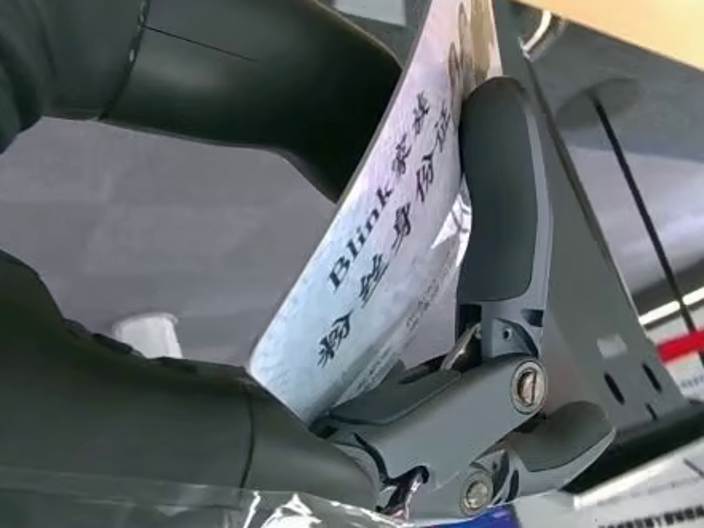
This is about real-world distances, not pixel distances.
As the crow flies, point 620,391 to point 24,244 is 67.1 inches.
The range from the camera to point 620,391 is 39.2 inches.
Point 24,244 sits 81.2 inches from the camera.
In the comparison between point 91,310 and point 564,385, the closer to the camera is point 564,385.
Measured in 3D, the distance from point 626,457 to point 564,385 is 5.4 inches.
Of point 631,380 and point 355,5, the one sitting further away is point 355,5.
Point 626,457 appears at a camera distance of 35.2 inches.
